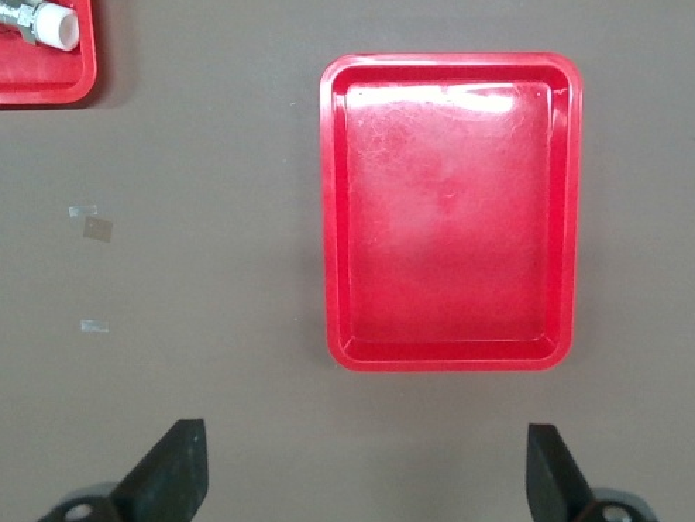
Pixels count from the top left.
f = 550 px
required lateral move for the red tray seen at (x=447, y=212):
Right.
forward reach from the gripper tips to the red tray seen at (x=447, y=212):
0.436 metres.
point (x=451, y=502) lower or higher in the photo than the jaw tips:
Lower.
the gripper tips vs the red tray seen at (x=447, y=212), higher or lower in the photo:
Lower.
